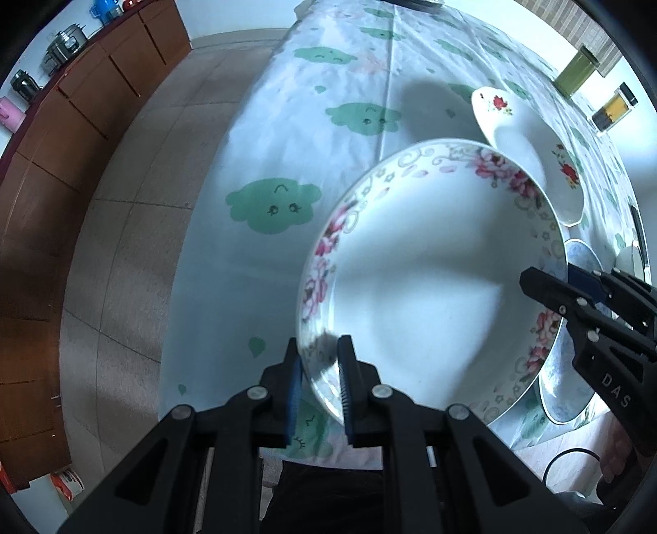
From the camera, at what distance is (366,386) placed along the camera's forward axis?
0.269 ft

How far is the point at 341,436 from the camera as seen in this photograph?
148 mm

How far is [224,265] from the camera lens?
16.3 centimetres

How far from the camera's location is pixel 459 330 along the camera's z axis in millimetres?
136

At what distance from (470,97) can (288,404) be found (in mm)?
342

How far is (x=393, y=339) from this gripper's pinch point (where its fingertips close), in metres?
0.04

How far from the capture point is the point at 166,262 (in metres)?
0.98

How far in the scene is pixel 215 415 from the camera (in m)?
0.07

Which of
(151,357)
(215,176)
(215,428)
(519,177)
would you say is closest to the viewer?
(215,428)

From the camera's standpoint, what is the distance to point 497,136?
0.623 ft

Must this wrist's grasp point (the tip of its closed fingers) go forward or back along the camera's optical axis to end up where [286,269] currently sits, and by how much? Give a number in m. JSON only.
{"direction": "forward", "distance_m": 0.033}

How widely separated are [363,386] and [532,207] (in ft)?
0.45

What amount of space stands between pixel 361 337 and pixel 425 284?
0.05 m

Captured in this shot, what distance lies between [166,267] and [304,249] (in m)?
1.06

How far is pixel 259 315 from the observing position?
0.16 meters

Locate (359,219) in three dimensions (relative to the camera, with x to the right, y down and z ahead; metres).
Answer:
(0.018, -0.029, 0.114)

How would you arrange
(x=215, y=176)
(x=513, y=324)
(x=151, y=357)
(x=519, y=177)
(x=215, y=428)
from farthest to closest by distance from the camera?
(x=151, y=357), (x=215, y=176), (x=513, y=324), (x=519, y=177), (x=215, y=428)

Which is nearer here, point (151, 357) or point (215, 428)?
point (215, 428)

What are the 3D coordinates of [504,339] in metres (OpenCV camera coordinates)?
(0.123, 0.039, 0.134)

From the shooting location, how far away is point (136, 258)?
0.98 metres

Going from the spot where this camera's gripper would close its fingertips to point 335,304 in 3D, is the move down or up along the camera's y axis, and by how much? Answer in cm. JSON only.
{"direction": "up", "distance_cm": 2.3}

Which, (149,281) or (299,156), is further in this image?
(149,281)

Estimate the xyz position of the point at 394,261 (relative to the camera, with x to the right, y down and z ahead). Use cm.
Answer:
(3.9, -1.1, 13.0)

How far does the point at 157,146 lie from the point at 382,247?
1.55 metres

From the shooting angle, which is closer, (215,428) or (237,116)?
(215,428)

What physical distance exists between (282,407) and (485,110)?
1.004 ft

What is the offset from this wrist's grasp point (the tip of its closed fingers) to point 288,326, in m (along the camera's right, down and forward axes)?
(-0.021, -0.006, 0.028)
